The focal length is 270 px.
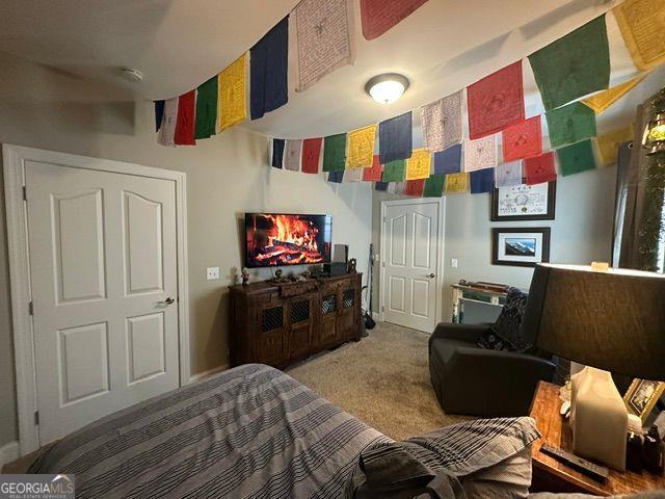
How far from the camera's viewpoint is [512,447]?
804 mm

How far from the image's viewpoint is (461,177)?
3391mm

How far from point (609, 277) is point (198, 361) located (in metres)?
2.97

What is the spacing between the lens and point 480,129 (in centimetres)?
160

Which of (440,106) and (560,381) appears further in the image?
(560,381)

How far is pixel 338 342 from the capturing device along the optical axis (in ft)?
11.3

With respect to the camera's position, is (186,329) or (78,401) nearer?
(78,401)

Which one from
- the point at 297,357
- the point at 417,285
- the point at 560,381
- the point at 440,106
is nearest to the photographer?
the point at 440,106

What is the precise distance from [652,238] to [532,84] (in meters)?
1.20

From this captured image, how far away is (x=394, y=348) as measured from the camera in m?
3.51

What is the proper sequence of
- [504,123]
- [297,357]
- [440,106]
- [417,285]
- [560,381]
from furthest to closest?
[417,285] > [297,357] > [560,381] > [440,106] > [504,123]

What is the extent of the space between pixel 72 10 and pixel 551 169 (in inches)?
148

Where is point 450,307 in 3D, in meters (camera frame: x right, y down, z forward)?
(1.65, 0.81, 3.84)

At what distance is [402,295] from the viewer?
4312 mm

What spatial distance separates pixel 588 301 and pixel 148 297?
8.99 feet

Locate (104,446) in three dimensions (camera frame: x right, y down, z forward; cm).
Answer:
(-90, 78, 109)

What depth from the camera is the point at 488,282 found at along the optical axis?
349 centimetres

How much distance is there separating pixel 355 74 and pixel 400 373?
275 centimetres

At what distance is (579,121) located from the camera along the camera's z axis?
73.3 inches

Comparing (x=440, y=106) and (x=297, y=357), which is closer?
(x=440, y=106)

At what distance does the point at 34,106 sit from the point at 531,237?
454 cm

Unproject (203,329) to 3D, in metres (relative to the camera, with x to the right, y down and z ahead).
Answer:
(-1.25, 0.77, 2.66)

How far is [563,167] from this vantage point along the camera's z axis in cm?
271
